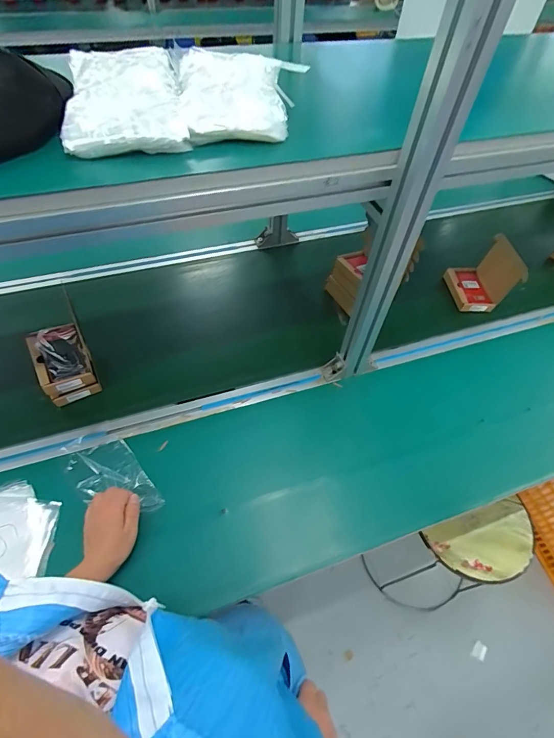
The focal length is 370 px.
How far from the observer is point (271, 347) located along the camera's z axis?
31.90 inches

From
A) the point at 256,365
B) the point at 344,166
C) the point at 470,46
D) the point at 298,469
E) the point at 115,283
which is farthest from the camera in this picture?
the point at 115,283

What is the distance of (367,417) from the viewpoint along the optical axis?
0.710 m

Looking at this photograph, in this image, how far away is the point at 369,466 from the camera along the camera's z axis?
0.657 m

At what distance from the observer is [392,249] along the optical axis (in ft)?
1.639

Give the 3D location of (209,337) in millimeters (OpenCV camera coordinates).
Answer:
(-151, -70, 824)

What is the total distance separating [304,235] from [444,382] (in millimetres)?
553

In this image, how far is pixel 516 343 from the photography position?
85.4 cm

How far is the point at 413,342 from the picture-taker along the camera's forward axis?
819 mm

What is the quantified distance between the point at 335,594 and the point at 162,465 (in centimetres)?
91.3

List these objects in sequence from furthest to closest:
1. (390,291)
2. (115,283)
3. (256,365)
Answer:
(115,283)
(256,365)
(390,291)

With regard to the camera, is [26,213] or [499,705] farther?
[499,705]

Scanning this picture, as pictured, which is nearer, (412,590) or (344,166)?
(344,166)

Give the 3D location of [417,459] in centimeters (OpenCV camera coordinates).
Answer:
(25.1, 16.2, 66.0)

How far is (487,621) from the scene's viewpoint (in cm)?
120.8

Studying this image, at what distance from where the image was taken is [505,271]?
0.868 meters

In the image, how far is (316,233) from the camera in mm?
1046

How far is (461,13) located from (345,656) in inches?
55.92

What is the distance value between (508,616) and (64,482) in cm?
140.3

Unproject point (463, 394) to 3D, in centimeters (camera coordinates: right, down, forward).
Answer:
(37.7, 5.2, 74.5)

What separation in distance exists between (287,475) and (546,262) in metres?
1.021

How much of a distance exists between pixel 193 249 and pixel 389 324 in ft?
1.731

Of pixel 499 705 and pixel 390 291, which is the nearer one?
pixel 390 291
